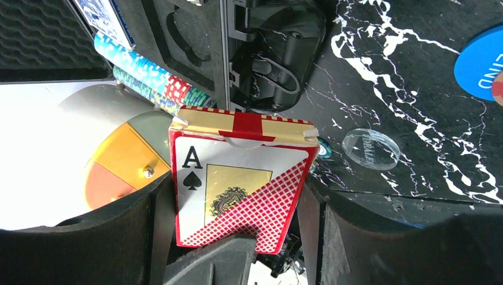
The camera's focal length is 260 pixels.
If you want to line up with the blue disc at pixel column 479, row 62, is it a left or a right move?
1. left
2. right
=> 2
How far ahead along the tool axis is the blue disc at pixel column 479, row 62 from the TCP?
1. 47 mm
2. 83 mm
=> 1
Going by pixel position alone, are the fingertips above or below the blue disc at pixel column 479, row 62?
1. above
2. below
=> 2
